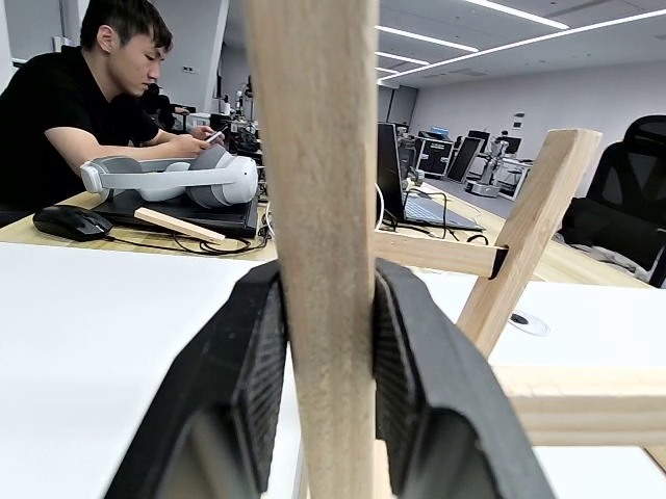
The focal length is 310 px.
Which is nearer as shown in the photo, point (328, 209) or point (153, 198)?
point (328, 209)

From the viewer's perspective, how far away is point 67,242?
436 mm

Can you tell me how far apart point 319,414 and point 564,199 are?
16.6cm

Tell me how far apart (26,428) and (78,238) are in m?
0.32

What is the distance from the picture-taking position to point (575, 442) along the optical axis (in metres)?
0.13

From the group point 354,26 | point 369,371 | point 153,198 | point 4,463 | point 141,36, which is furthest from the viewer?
point 141,36

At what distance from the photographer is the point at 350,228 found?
0.07m

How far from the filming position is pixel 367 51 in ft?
0.20

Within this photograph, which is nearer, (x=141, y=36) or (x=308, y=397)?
(x=308, y=397)

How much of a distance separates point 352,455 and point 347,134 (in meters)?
0.09

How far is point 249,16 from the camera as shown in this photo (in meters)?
0.06

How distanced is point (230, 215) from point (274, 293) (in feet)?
1.73

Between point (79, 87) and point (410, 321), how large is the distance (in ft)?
3.76

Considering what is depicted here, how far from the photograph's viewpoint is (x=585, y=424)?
4.90 inches

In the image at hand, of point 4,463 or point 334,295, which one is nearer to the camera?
point 334,295

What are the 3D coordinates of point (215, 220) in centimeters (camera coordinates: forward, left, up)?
(54.1, 19.8, 6.3)

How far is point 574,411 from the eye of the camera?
0.402 feet

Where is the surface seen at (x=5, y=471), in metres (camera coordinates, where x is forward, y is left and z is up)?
(0.171, 0.184, -0.121)

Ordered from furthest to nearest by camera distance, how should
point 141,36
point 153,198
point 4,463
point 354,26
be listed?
point 141,36
point 153,198
point 4,463
point 354,26

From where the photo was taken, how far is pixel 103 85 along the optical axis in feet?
2.94

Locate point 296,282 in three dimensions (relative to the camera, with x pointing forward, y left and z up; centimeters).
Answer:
(7.5, 0.8, -0.6)

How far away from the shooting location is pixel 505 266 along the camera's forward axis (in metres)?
0.19
